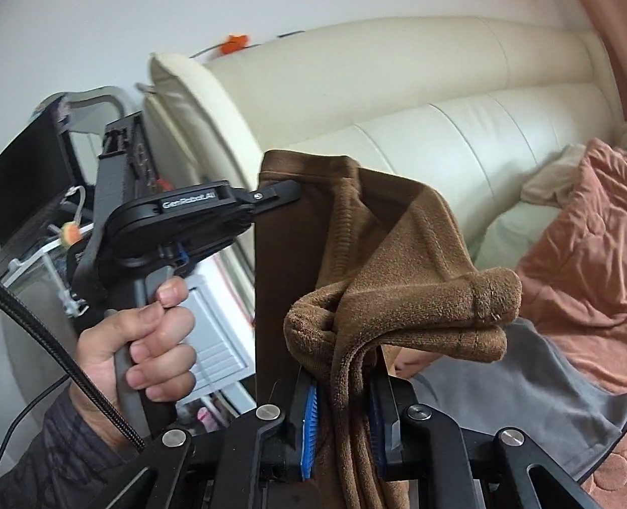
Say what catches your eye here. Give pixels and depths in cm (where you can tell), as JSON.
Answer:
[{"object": "grey cloth", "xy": [522, 389]}, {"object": "brown fleece garment", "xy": [396, 258], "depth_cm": 10.6}]

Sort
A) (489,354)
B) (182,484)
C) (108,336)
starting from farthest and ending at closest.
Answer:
(108,336)
(489,354)
(182,484)

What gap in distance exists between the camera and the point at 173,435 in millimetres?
64

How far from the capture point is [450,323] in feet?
0.268

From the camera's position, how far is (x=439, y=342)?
83mm

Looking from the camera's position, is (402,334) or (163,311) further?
(163,311)

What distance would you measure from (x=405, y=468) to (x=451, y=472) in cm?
1.3

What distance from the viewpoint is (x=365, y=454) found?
87 mm

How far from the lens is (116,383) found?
6.15 inches

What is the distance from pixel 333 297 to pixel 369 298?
0.68 inches

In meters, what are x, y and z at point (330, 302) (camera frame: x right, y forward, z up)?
(0.006, 0.109, -0.017)

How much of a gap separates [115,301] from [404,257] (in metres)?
0.169

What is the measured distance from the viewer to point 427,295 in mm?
87

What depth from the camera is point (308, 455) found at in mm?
65

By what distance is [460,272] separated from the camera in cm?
9.5

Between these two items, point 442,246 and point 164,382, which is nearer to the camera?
point 442,246

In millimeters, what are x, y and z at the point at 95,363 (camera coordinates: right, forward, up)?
(-135, 152, -63)
